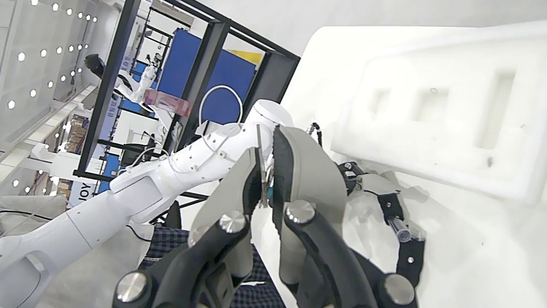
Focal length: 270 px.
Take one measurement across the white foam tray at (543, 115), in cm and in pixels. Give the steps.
Real span ≈ 21.1 cm
Edges: (424, 177), (462, 29)
Span in the image = √((462 − 424)² + (177 − 29)²) = 153 px
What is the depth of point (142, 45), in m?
3.395
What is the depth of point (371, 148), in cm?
44.3
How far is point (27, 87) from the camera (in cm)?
507.9
